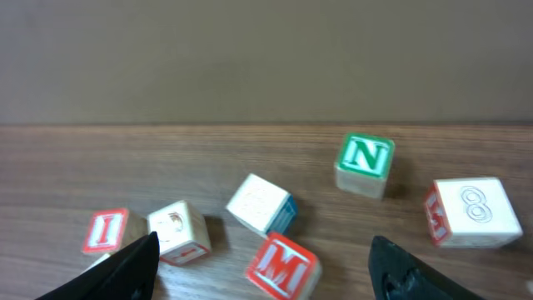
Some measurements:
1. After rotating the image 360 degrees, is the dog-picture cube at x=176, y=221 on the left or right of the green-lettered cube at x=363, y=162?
Left.
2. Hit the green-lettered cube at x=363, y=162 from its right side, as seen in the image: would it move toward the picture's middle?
Yes.
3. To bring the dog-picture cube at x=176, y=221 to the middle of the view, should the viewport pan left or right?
Left.
